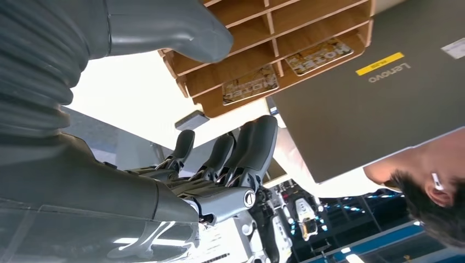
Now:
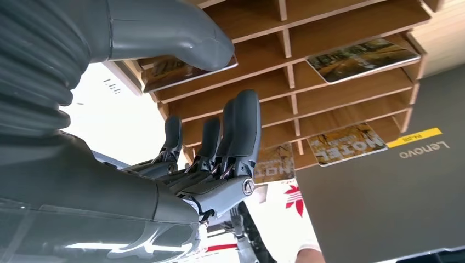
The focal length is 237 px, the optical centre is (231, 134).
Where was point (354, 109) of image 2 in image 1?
[323, 25]
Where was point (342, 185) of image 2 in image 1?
[322, 113]
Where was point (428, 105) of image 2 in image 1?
[391, 34]
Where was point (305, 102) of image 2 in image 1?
[280, 23]
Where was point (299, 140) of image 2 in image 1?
[278, 62]
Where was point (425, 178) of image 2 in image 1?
[391, 96]
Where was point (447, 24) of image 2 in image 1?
out of view
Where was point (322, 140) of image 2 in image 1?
[298, 57]
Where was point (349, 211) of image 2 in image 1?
[329, 133]
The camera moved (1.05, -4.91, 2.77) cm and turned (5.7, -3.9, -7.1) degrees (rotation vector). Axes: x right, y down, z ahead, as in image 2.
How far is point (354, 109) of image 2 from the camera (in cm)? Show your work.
Match in image 1: (323, 25)
Lens distortion: small
Without the rotation = (323, 25) rotated by (-5.7, 3.9, 7.1) degrees = (350, 62)
Disparity in y = 62 - 109 = -47 px
Pixels from centre = 62 - 134 = -72 px
Depth = (focal length * move down - pixels from centre * move ahead) / disparity = (237 * (-4.91) - (-72) * 2.77) / (-47) = (-1163.67 - (-199.44)) / (-47) = -964.23 / (-47) = 20.5 cm
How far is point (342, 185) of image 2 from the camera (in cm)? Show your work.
Match in image 1: (322, 113)
Lens distortion: small
Without the rotation = (322, 113) rotated by (-5.7, 3.9, 7.1) degrees = (341, 149)
Disparity in y = 149 - 185 = -36 px
Pixels from centre = 149 - 134 = 15 px
Depth = (focal length * move down - pixels from centre * move ahead) / disparity = (237 * (-4.91) - 15 * 2.77) / (-36) = (-1163.67 - 41.55) / (-36) = -1205.22 / (-36) = 33.5 cm
